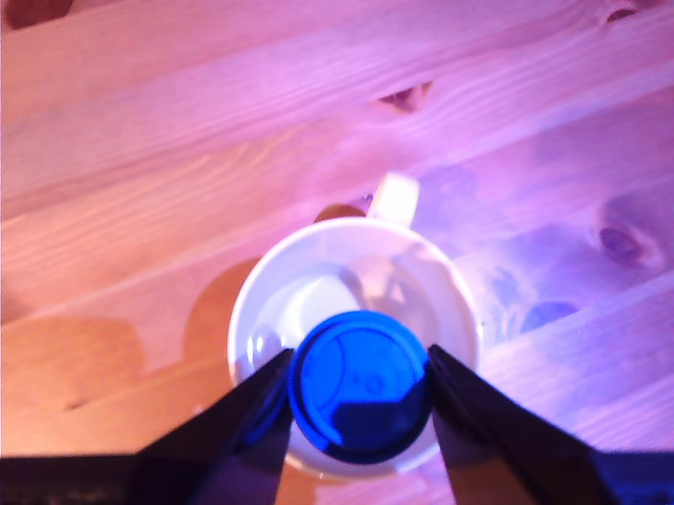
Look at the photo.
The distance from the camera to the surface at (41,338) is 22 centimetres.
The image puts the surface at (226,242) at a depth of 23 centimetres.
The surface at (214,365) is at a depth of 22 centimetres.
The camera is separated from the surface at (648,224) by 25 centimetres.
